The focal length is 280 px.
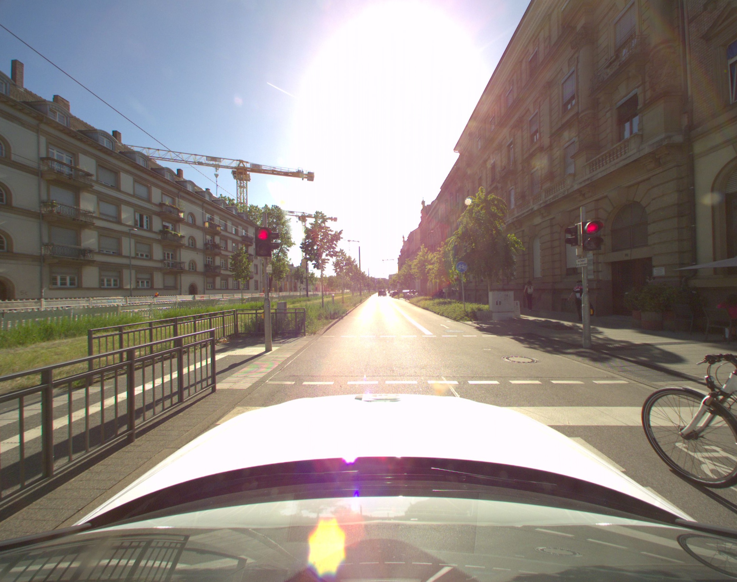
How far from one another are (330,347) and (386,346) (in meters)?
1.53

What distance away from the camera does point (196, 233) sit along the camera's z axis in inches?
1501

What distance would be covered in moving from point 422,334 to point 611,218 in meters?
10.6

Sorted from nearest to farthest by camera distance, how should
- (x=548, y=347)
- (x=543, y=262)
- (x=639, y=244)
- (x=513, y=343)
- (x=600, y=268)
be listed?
(x=548, y=347) → (x=513, y=343) → (x=639, y=244) → (x=600, y=268) → (x=543, y=262)

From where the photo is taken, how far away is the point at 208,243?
1620 inches

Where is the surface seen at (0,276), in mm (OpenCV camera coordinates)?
(-24841, -881, 18379)

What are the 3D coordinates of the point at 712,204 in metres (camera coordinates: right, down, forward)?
(10.60, -2.63, 8.61)

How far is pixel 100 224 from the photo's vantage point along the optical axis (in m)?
25.0

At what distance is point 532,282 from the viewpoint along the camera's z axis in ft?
56.7

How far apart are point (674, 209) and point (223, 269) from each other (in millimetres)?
49367

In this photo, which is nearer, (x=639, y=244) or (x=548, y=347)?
(x=548, y=347)

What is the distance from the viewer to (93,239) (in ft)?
79.8

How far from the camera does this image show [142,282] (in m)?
29.8

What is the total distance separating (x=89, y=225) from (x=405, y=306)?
28.5m

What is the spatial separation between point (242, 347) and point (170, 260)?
32216mm

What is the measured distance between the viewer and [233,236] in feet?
157

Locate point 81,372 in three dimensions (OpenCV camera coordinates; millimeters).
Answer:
(-5468, 1543, 5160)

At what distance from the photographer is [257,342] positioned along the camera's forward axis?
8.48 meters

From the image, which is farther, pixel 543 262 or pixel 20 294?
pixel 20 294

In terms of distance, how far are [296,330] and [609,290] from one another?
14.2m

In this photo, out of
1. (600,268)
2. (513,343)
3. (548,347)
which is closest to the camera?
(548,347)

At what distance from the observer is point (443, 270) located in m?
26.4

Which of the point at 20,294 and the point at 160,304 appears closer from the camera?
the point at 160,304
